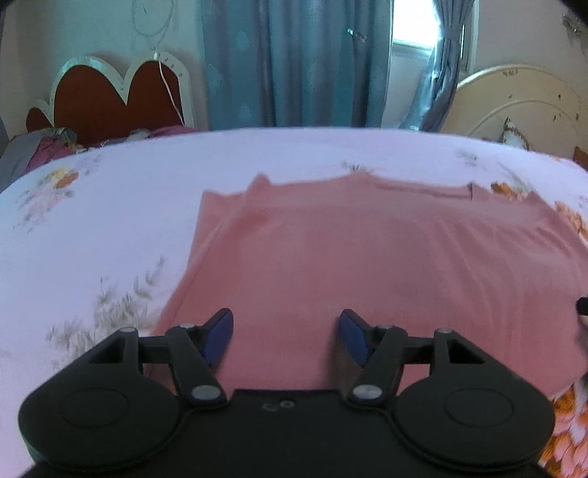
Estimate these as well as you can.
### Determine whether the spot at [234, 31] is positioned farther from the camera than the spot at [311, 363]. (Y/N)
Y

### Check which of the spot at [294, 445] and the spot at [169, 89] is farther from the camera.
The spot at [169, 89].

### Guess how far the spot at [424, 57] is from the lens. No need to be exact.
About 100 cm from the camera.

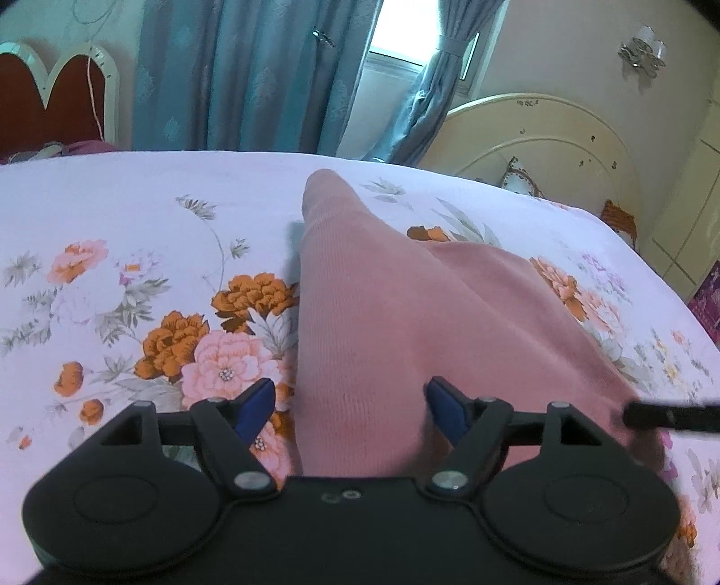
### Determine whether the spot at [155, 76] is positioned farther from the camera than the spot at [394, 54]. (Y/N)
N

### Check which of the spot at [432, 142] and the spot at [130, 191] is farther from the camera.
The spot at [432, 142].

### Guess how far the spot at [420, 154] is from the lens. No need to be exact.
About 124 cm from the camera.

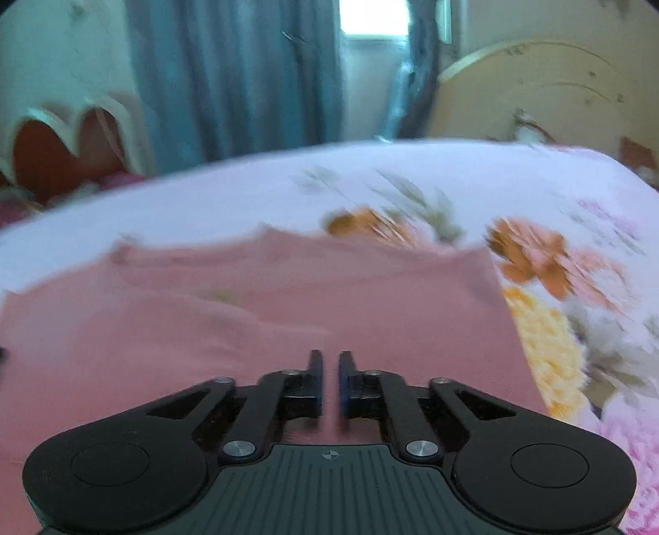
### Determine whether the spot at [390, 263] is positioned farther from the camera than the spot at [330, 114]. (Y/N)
N

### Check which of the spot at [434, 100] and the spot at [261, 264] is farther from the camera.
The spot at [434, 100].

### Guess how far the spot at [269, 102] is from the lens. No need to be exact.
About 108 cm from the camera.

